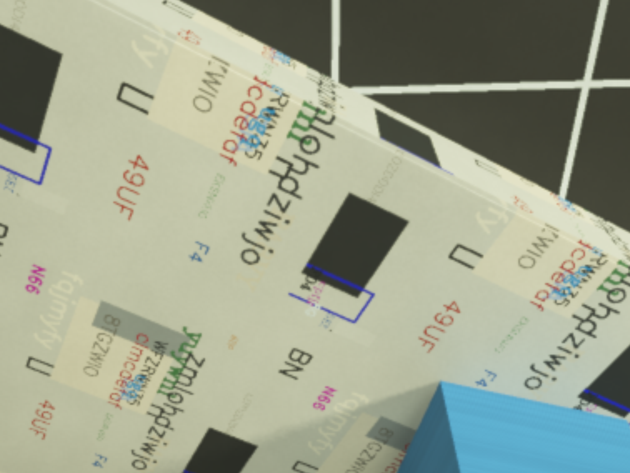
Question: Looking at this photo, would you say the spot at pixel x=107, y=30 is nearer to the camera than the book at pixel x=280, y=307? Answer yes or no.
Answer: yes

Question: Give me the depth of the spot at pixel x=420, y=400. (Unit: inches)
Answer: 6.4 inches

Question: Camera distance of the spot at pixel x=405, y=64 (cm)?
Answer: 15.1 centimeters

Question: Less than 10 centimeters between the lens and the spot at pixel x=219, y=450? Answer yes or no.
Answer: no

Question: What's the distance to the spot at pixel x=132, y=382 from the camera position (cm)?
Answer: 16.1 centimeters

